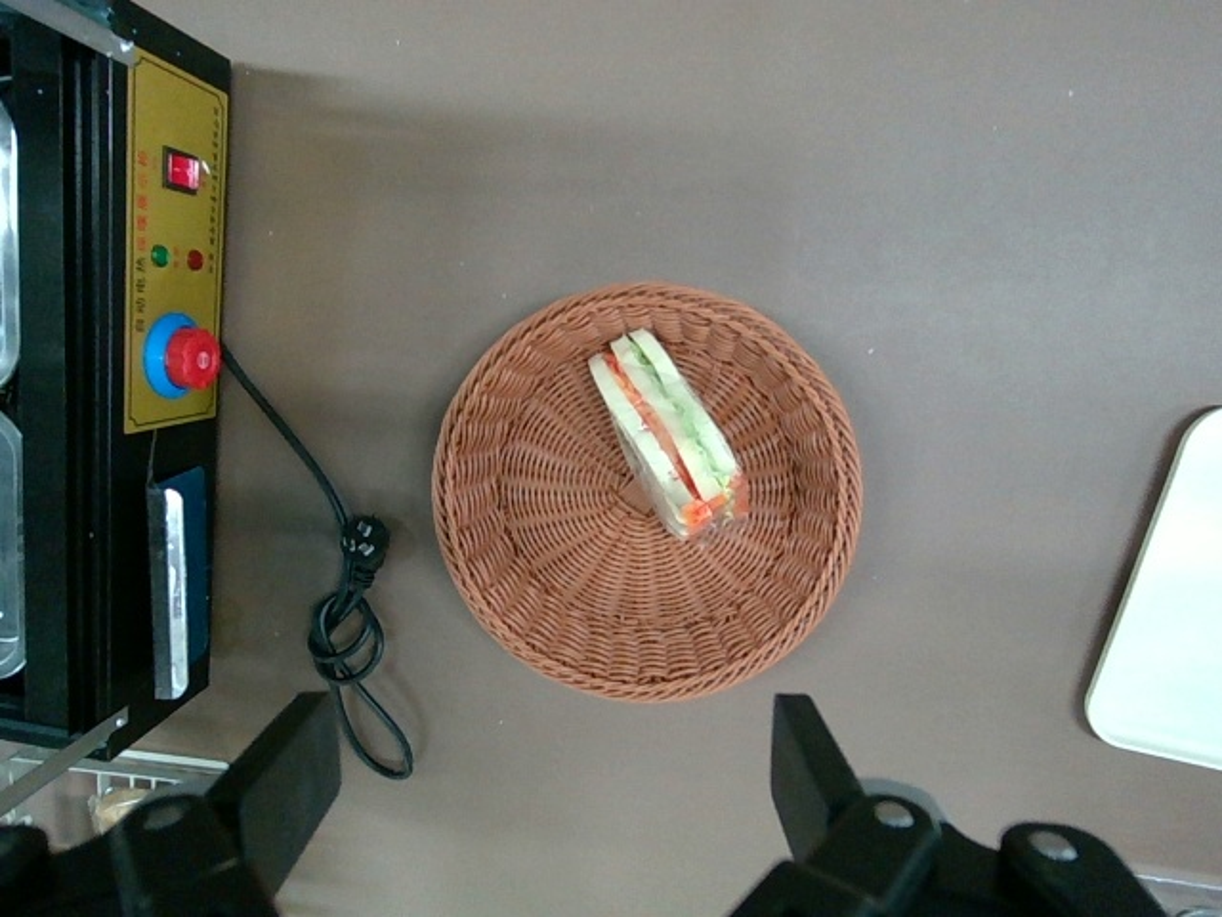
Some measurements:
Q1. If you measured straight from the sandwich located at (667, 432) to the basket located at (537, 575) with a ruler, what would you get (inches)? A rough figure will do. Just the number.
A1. 7

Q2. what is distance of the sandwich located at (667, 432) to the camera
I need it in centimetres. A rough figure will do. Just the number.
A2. 45

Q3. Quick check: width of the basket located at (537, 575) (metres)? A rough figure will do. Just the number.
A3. 0.30

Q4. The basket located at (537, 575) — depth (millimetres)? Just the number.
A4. 570

